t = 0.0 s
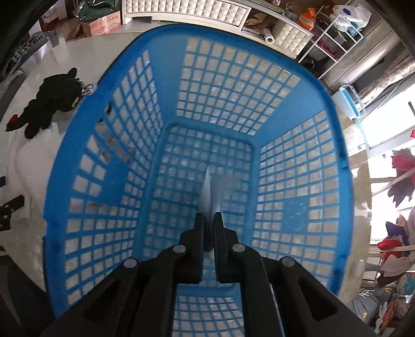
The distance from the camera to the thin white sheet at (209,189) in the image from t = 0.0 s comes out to 145 millimeters.
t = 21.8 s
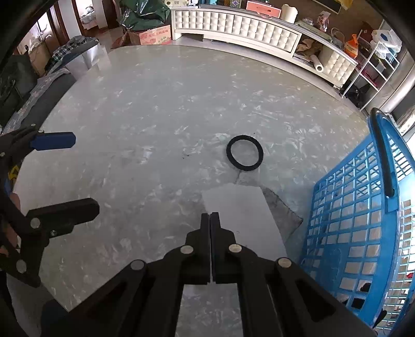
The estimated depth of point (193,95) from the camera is 214 millimeters.
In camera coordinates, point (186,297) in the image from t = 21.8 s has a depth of 123 millimeters.
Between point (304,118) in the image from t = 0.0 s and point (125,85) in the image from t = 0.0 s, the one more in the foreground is point (125,85) in the image from t = 0.0 s.
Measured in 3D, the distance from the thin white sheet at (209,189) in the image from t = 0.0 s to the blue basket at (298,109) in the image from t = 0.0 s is 122 millimeters.
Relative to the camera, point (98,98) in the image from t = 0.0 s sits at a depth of 64 millimeters.
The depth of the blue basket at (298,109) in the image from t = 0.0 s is 134 millimeters.
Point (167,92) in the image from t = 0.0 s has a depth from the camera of 149 millimeters.
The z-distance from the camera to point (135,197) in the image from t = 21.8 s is 157 millimeters.
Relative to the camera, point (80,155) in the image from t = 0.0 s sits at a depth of 61 millimeters.
